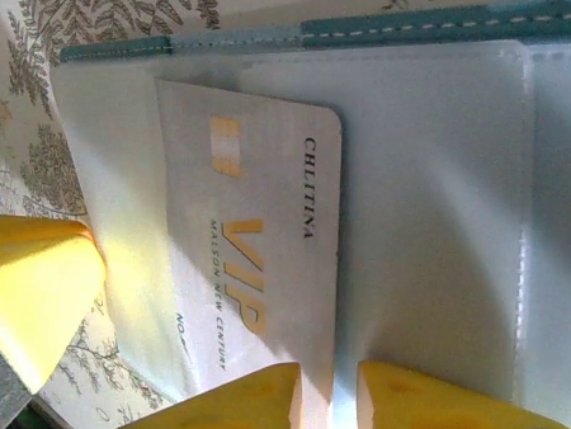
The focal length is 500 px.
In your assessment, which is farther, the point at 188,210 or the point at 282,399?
the point at 188,210

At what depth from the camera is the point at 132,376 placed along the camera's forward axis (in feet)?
0.607

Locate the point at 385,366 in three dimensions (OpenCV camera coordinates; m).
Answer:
(0.017, 0.026, 0.086)

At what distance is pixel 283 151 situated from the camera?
0.090 meters

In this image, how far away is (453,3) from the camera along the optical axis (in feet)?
0.233

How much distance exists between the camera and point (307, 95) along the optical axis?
0.086m

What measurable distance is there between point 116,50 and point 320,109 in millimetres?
86

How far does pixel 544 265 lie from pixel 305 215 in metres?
0.041

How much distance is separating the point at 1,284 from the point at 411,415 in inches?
4.00

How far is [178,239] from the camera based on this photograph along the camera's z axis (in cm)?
12.1

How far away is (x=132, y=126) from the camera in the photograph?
5.02 inches

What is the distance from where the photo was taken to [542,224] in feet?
0.216

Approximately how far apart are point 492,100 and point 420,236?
2.4 cm

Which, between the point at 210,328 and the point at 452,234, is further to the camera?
the point at 210,328

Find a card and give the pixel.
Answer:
(255,263)

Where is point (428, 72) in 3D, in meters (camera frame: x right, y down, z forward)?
(0.021, -0.021, 0.071)

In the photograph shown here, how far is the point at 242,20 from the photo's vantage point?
0.104 m
